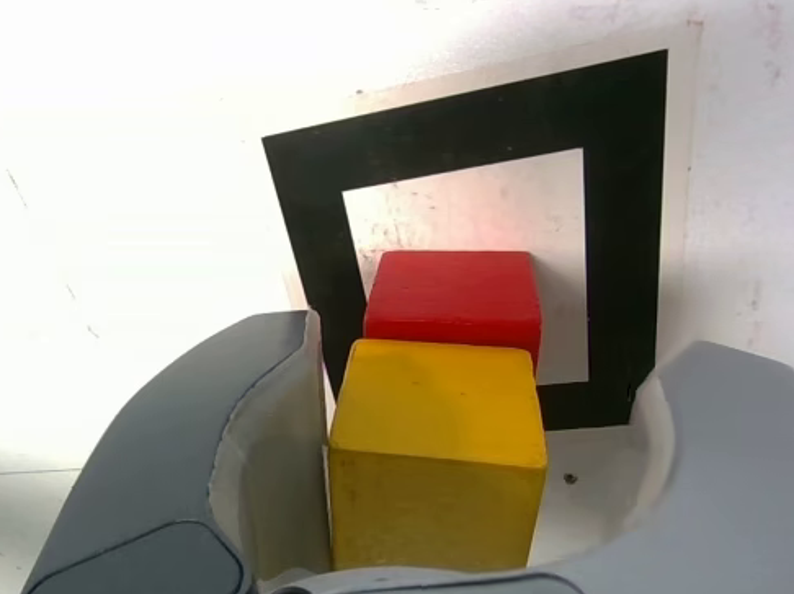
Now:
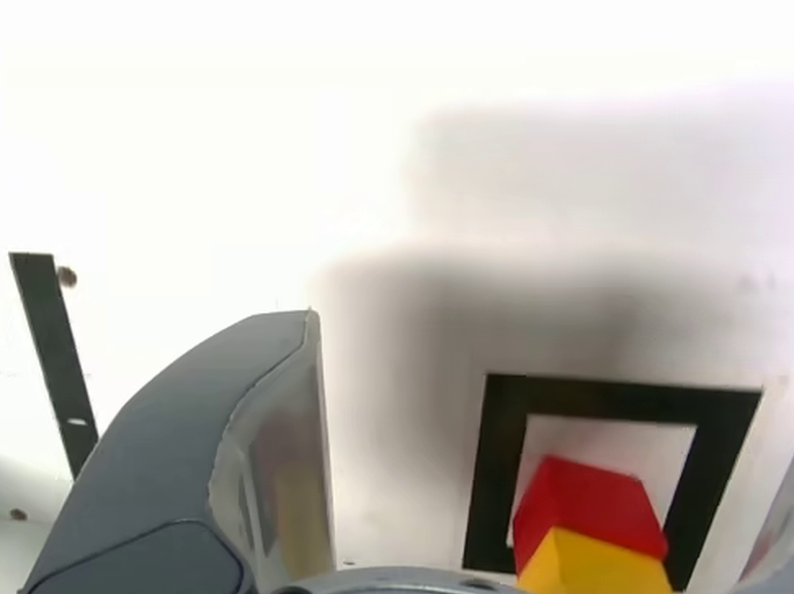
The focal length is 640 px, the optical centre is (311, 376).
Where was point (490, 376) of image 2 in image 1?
[268, 141]
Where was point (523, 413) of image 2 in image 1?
[337, 193]
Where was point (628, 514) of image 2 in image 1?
[494, 295]
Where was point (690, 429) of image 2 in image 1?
[576, 154]
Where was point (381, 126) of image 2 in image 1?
out of view
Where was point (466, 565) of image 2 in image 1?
hidden
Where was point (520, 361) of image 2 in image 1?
[300, 108]
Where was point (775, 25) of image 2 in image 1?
out of view
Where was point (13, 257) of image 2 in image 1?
out of view
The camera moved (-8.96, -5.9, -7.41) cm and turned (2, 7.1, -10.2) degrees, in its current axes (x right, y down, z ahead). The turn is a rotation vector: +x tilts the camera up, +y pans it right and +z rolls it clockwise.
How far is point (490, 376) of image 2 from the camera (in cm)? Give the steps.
In image 1: (268, 141)
Lens distortion: small
Corrected for the turn = (268, 141) rotated by (-2, -7.1, 10.2) degrees = (229, 152)
Parallax in x = 229 − 490 = -261 px
Pixels from centre = 229 − 311 = -82 px
Depth = (focal length × move right − pixels from centre × move ahead) / parallax = (640 × (-8.96) − (-82) × (-7.41)) / (-261) = (-5734.4 − 607.62) / (-261) = -6342.02 / (-261) = 24.3 cm
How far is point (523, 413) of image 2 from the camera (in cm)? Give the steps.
In image 1: (337, 193)
Lens distortion: small
Corrected for the turn = (337, 193) rotated by (-2, -7.1, 10.2) degrees = (288, 217)
Parallax in x = 288 − 523 = -235 px
Pixels from centre = 288 − 311 = -23 px
Depth = (focal length × move right − pixels from centre × move ahead) / parallax = (640 × (-8.96) − (-23) × (-7.41)) / (-235) = (-5734.4 − 170.43) / (-235) = -5904.83 / (-235) = 25.1 cm
